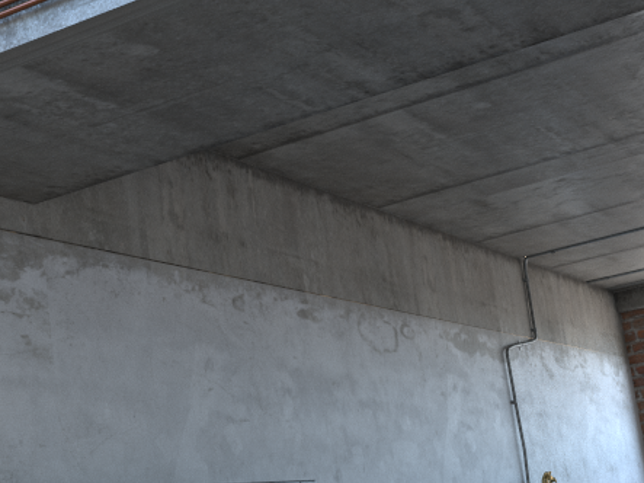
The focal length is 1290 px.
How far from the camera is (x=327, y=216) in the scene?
6.85 m

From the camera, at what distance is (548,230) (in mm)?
8500

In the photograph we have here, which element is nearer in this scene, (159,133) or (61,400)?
(159,133)

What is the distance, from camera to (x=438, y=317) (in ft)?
25.5

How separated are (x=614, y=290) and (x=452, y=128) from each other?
5359 mm

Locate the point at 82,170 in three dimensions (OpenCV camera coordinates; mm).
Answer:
(-827, -243, 4576)

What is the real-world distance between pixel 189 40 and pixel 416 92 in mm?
2150

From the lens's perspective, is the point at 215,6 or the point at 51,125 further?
the point at 51,125

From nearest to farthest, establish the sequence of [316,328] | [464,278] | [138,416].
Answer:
[138,416]
[316,328]
[464,278]

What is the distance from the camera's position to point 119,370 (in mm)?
5072

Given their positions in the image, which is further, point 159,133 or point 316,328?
point 316,328

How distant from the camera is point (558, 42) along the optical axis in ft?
17.2

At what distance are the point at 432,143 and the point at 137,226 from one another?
5.43 ft

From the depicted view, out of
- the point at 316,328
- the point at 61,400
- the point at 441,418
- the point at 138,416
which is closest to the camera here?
the point at 61,400

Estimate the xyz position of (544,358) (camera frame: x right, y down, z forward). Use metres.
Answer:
(1.60, 0.84, 9.19)

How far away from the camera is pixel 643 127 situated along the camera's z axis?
21.4 feet

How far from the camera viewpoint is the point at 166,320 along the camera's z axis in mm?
5409

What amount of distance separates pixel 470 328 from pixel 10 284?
4044 millimetres

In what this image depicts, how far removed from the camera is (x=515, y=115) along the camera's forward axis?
6078mm

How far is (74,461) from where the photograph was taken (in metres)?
4.73

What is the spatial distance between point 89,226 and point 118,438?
0.83 m

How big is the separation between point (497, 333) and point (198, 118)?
15.5 feet

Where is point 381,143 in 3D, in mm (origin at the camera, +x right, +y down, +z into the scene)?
(290, -472, 6233)
